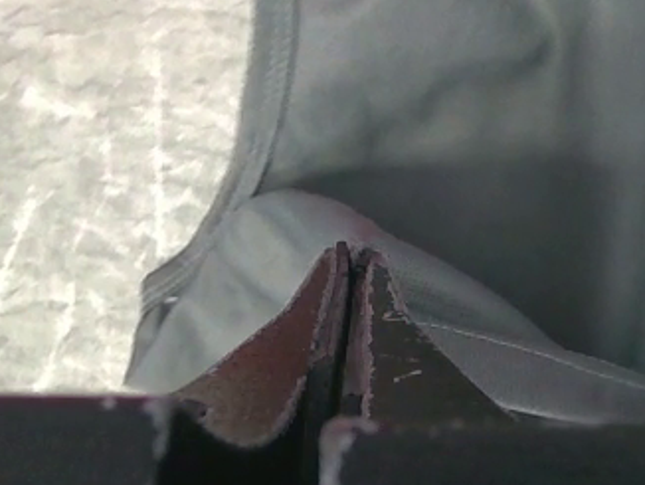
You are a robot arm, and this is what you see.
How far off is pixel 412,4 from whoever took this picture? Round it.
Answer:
approximately 9 in
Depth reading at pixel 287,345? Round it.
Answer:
approximately 4 in
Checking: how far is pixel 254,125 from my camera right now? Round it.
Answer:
approximately 11 in
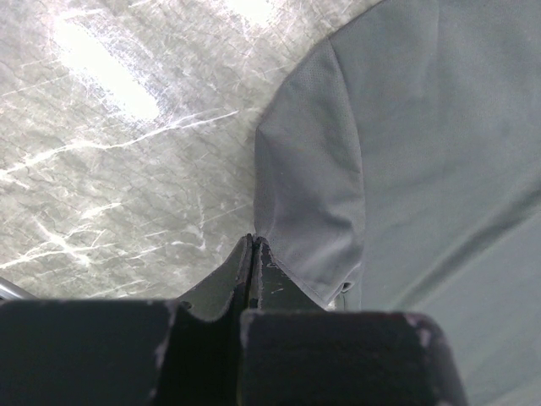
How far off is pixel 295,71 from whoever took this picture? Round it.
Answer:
approximately 8 in
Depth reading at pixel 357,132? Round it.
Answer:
approximately 9 in
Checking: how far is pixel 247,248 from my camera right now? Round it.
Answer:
approximately 5 in
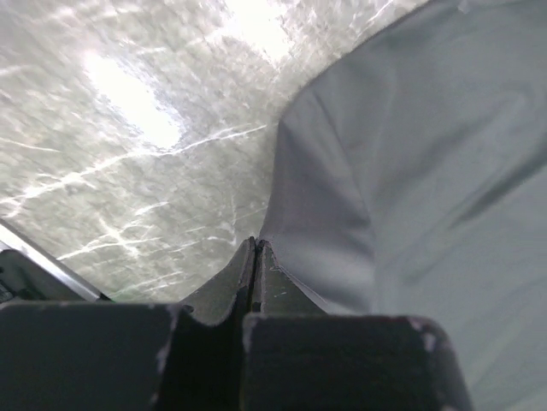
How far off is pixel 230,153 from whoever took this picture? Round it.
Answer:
approximately 10 in
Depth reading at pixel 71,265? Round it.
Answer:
approximately 11 in
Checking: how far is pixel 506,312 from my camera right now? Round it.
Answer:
approximately 13 in
